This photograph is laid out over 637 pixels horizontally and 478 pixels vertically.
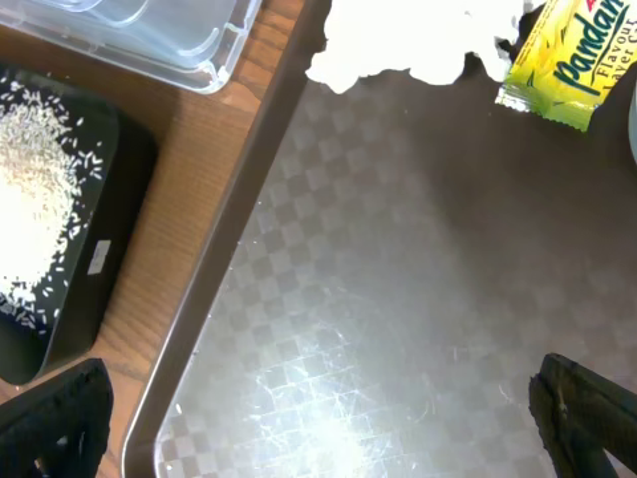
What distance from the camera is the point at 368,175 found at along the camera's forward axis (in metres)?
0.237

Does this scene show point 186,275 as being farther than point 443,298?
Yes

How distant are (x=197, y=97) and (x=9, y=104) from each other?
0.554 ft

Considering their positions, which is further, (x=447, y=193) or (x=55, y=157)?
(x=55, y=157)

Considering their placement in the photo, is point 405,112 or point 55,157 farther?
point 55,157

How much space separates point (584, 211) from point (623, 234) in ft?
0.062

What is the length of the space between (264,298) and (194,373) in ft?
0.224

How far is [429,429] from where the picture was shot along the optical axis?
0.729 ft

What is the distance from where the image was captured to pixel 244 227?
0.852 feet

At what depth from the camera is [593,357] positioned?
0.200m

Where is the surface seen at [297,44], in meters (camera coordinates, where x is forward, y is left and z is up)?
(0.248, 0.012, 0.112)

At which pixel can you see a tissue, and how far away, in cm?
(405, 32), 20.7 cm

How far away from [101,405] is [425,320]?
16.8 centimetres

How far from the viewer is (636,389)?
19.4 centimetres

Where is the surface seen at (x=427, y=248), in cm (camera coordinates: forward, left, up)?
(22.6, -5.7, -0.5)

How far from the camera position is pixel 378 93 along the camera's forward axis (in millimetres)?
237

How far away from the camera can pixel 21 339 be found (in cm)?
31.2

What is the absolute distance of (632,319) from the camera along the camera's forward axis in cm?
19.6
